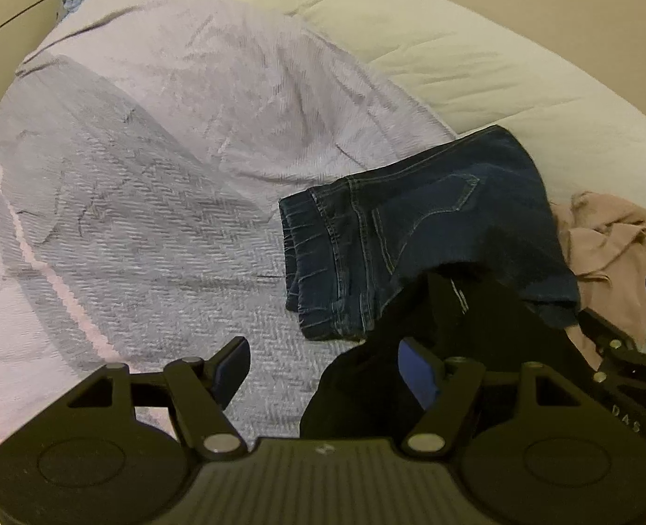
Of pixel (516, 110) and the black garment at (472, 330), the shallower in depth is the black garment at (472, 330).
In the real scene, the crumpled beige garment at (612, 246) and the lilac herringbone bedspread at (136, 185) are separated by 70 cm, point to point.
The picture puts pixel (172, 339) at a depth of 41 cm.
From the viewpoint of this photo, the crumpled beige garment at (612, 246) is 39 cm away.
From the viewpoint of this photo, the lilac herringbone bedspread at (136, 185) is 43 cm away.
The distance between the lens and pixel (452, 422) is 7 cm.
